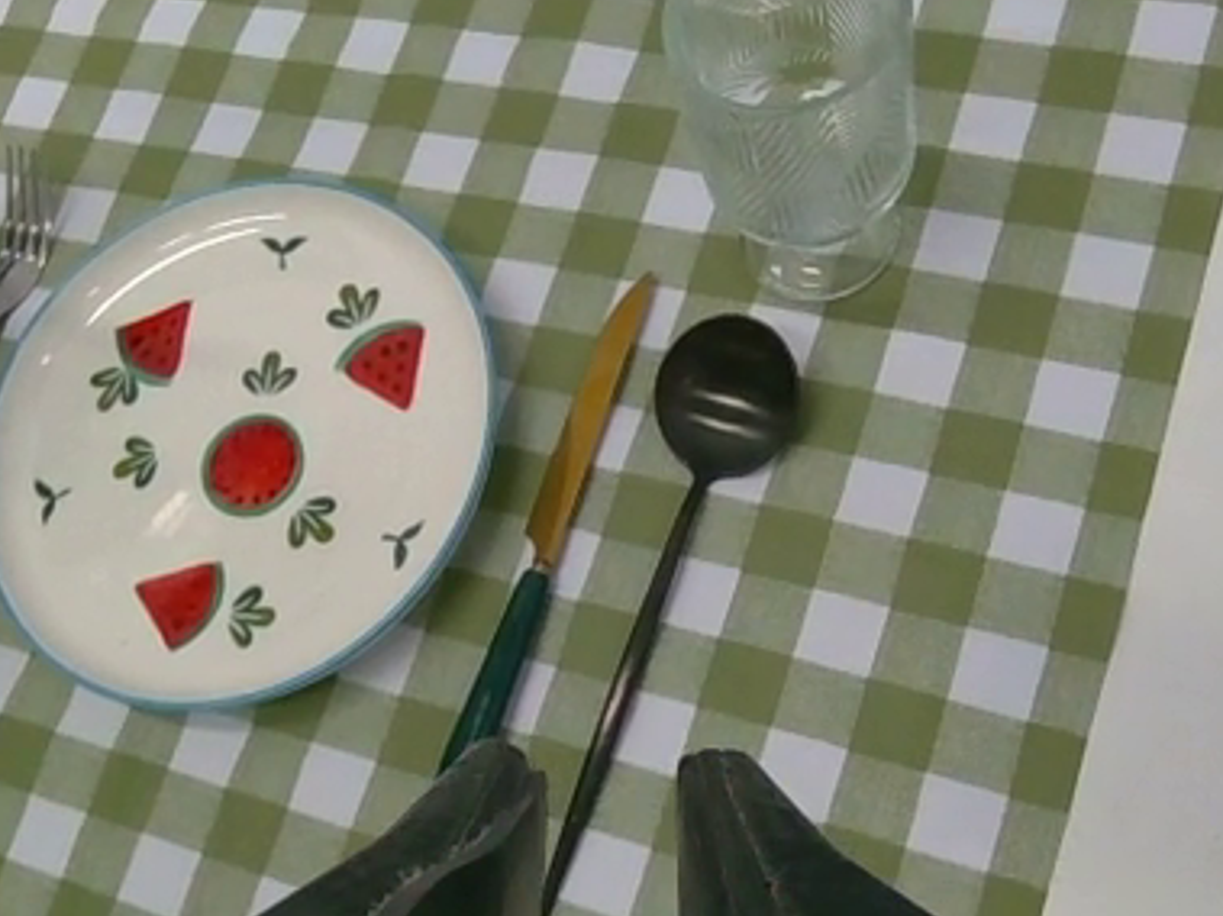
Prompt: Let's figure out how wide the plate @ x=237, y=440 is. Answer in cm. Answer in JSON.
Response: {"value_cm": 20.5}

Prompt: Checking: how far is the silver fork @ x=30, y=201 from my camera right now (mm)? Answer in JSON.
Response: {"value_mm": 531}

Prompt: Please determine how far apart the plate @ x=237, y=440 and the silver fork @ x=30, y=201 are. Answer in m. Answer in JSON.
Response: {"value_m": 0.166}

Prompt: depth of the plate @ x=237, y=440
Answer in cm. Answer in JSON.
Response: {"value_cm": 46.9}

